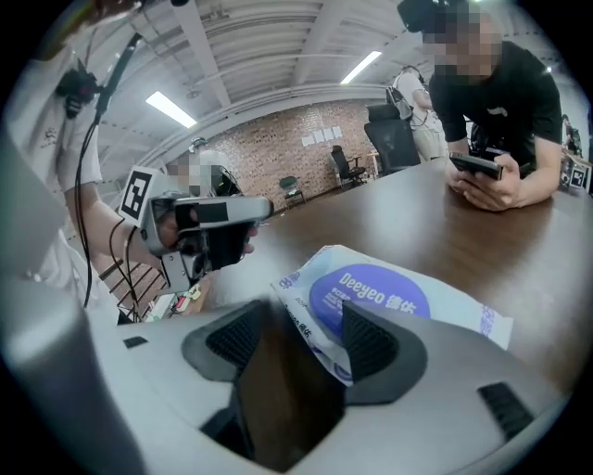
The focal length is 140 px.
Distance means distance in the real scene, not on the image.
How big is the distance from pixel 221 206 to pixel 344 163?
3.46 metres

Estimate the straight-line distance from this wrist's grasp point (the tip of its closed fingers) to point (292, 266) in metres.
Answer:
0.12

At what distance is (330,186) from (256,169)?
6.538ft

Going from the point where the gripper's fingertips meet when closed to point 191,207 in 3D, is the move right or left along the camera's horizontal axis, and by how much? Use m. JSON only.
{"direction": "left", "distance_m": 0.106}

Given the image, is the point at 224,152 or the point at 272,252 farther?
the point at 224,152

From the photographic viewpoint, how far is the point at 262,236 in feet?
1.31

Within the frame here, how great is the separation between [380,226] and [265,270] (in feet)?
0.73

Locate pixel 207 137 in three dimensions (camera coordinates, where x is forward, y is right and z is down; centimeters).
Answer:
(249.8, -207.0, -218.5)

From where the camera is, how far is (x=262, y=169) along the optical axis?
10.263 ft

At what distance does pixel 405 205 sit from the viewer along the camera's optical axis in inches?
9.92

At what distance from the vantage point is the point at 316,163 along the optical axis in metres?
3.37

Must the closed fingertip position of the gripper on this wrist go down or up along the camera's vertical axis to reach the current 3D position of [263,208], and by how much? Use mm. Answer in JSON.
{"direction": "up", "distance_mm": 80}

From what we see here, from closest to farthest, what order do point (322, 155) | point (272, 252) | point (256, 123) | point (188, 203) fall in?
point (188, 203)
point (272, 252)
point (256, 123)
point (322, 155)

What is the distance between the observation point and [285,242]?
31.2 cm

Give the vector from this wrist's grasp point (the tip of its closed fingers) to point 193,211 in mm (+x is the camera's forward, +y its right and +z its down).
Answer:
(22, -105, -76)

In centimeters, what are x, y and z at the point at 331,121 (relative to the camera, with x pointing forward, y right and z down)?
(300.5, 88.2, -291.4)

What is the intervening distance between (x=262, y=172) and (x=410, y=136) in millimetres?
2982

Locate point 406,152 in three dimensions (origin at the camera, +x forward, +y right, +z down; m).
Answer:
(0.920, 0.938, -0.693)

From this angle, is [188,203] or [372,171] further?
[372,171]

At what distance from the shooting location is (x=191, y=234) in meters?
0.14

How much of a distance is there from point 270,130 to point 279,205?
186.4 centimetres

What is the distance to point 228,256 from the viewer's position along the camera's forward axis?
0.18m

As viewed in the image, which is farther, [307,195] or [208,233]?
[307,195]

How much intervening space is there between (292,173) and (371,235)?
3459mm

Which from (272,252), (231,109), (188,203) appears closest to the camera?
(188,203)

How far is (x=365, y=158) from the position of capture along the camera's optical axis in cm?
349.8

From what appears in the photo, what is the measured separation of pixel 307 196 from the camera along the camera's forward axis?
3.63 meters
